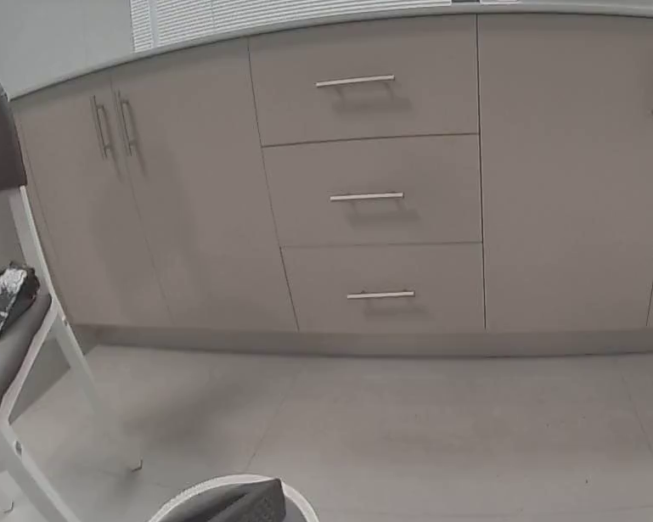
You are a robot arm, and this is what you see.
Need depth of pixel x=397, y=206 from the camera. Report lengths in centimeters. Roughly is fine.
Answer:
~88 cm
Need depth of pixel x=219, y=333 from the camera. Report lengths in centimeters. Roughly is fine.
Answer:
~125 cm
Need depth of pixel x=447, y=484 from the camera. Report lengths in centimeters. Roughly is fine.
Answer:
~72 cm
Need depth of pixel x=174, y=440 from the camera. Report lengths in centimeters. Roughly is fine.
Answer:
~99 cm
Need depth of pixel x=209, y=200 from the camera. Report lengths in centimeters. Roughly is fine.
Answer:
~103 cm
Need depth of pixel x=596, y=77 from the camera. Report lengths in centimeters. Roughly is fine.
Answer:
~64 cm
